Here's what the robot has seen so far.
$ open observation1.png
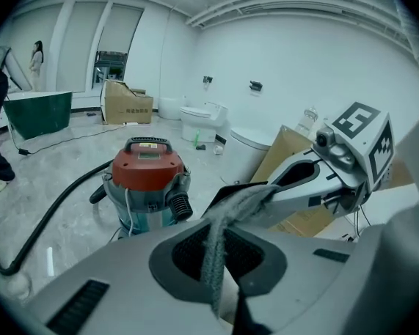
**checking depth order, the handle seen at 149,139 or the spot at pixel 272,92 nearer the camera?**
the handle seen at 149,139

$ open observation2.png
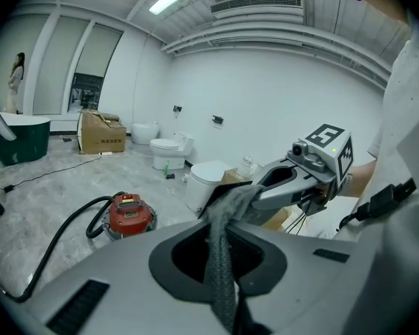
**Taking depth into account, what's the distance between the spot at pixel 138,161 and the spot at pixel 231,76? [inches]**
approximately 86.7in

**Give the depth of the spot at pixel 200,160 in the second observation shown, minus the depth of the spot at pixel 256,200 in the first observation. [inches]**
80.1in

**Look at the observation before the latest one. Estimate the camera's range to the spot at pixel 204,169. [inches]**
approximately 45.3in

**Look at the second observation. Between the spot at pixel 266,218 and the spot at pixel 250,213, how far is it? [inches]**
approximately 1.6in

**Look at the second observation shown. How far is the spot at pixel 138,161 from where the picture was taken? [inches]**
approximately 69.5in

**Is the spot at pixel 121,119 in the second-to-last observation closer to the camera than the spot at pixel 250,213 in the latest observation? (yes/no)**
no

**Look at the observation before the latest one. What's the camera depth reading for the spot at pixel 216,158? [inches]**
approximately 57.3in

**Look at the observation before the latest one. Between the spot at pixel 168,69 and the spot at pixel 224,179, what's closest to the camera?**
the spot at pixel 224,179

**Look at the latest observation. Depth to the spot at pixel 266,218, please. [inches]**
approximately 6.5in

